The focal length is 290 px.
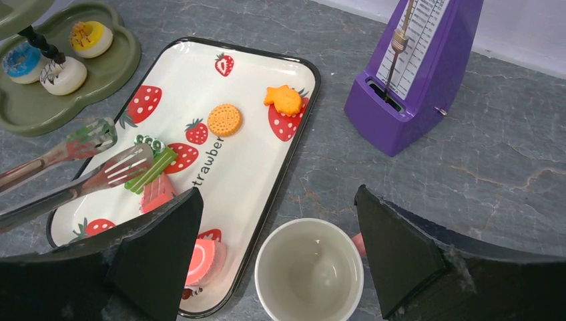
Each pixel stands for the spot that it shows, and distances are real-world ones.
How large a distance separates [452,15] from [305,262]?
0.239m

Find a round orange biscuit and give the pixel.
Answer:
(223,119)

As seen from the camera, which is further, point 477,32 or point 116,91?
point 116,91

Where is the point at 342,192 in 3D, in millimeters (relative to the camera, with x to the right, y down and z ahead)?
(72, 37, 342)

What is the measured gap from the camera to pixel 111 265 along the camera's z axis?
2.73 inches

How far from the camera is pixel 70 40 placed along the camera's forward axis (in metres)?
0.476

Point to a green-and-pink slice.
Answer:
(152, 170)

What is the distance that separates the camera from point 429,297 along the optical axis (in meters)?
0.077

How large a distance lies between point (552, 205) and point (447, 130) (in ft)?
0.425

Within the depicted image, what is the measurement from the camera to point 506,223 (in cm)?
30.4

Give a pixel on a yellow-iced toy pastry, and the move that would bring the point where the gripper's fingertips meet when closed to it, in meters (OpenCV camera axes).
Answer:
(93, 38), offset (-0.309, -0.220, 0.324)

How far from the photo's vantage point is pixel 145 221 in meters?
0.098

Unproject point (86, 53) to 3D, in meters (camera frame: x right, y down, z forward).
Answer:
(-0.326, -0.179, 0.478)

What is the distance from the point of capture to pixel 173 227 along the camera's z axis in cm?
10.9

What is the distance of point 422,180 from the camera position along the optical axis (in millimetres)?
335

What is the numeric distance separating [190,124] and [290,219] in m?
0.197

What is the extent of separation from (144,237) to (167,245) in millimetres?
19

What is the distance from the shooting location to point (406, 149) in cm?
35.3

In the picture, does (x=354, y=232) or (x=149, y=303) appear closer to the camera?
(x=149, y=303)

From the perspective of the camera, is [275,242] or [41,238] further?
[41,238]
